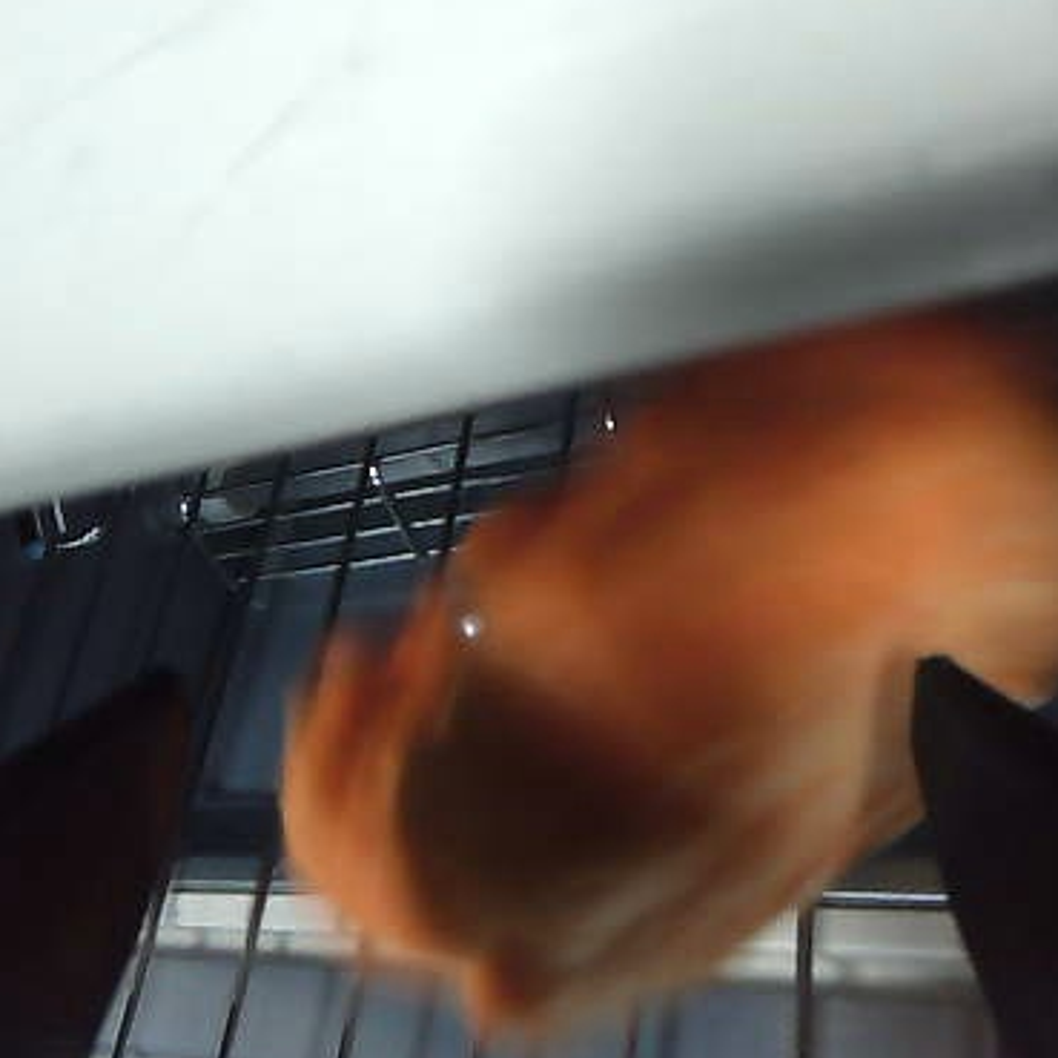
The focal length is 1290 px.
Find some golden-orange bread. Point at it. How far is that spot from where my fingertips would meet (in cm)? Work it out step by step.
Where the fingertips would meet: at (557, 705), depth ~ 12.3 cm
Golden-orange bread: at (623, 735), depth ~ 13.2 cm
Forward = object depth - fingertip depth = 13.2 - 12.3 = 0.9 cm
Right of the fingertips ~ 0.7 cm
Down from the fingertips ~ 0.5 cm
Distance = sqrt(forward**2 + right**2 + down**2) = sqrt(0.9**2 + 0.7**2 + 0.5**2) = 1.2 cm
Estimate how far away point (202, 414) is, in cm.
6.0
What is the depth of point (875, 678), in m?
0.139
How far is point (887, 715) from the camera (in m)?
0.139
